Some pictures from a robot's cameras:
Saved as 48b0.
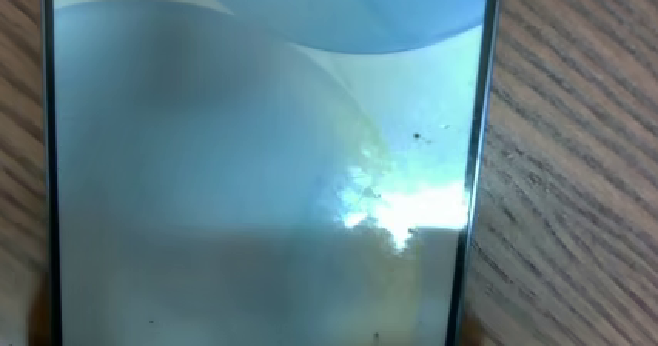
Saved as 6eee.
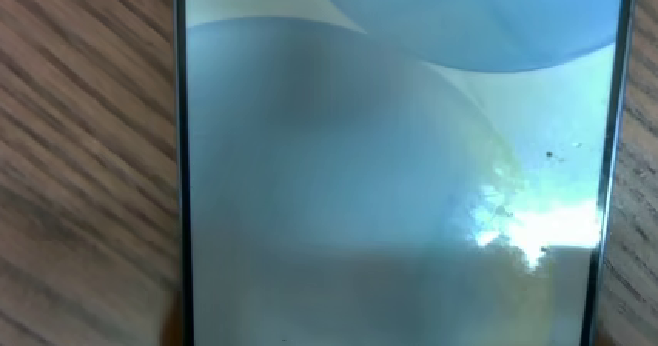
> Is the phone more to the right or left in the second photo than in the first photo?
right
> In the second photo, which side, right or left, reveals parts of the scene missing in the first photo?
left
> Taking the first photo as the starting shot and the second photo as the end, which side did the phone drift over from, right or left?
left
